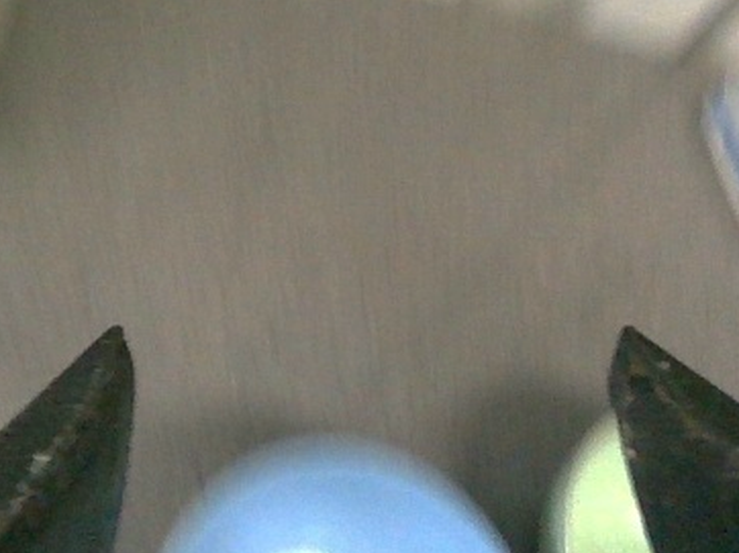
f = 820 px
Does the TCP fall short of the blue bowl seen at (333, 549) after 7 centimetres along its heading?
Yep.
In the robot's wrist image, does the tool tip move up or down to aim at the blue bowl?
Down.
